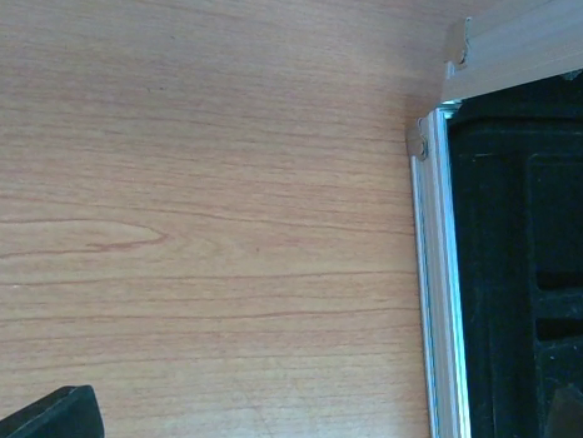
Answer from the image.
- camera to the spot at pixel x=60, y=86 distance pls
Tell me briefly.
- Close to 21.3 cm.
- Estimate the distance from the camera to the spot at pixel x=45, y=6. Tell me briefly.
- I'd say 21.4 cm.
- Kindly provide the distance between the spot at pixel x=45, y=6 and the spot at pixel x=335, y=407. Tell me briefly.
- 21.7 cm
